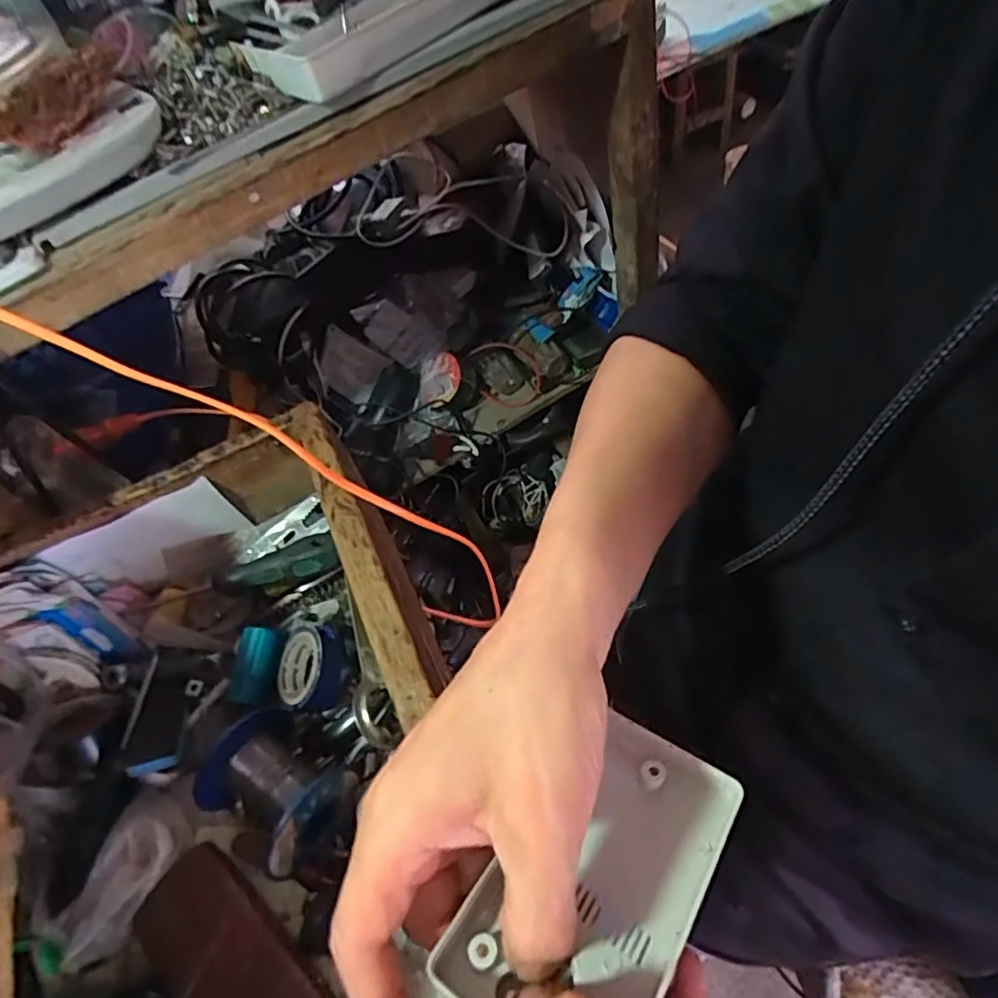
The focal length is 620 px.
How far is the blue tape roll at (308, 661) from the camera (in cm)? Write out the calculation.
Endpoints: (313, 622), (313, 712)
True size ≈ 5.8 cm
Apparent size = 712 - 622 = 90 px
Depth = focal length * true size / apparent size = 620 * 5.8 / 90 = 40.0 cm
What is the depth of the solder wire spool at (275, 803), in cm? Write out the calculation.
Endpoints: (217, 741), (345, 858)
True size ≈ 10.0 cm
Apparent size = sqrt((345 - 217)^2 + (858 - 741)^2) = 173 px
Depth = focal length * true size / apparent size = 620 * 10.0 / 173 = 35.8 cm
